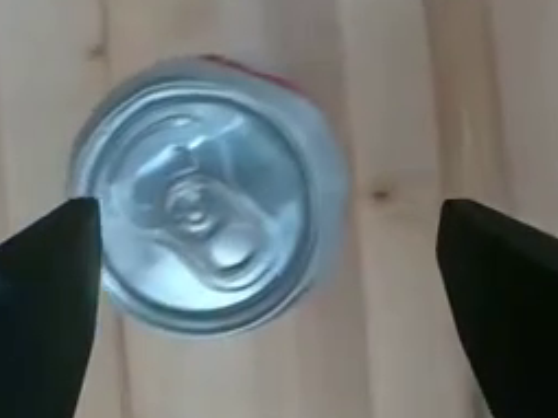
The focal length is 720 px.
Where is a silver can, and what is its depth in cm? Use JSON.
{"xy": [208, 165], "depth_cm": 14.9}
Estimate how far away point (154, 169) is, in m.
0.149
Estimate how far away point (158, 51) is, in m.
0.273
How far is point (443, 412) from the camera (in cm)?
26.9
